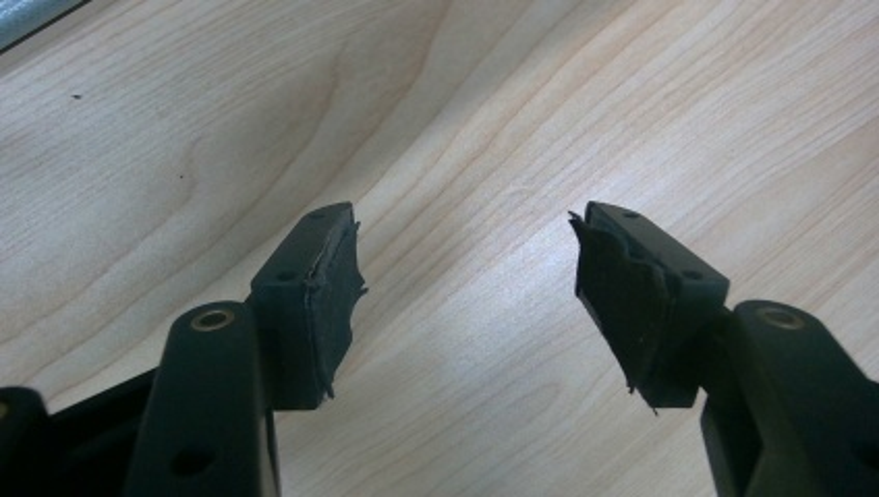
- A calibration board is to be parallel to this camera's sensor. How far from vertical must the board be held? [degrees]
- 80 degrees
